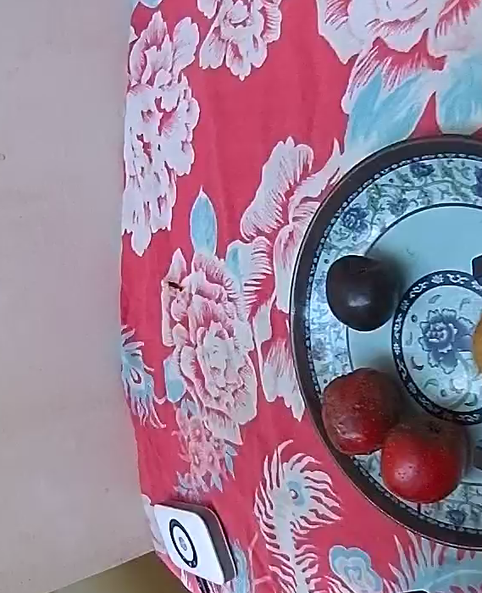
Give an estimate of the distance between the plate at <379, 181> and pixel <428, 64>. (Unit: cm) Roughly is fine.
5 centimeters
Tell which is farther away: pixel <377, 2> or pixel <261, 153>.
pixel <261, 153>
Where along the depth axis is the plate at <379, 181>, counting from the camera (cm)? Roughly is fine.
18 centimeters
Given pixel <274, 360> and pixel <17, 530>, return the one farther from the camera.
pixel <17, 530>
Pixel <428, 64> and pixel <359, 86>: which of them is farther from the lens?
pixel <359, 86>
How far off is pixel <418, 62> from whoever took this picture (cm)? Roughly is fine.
17 centimeters
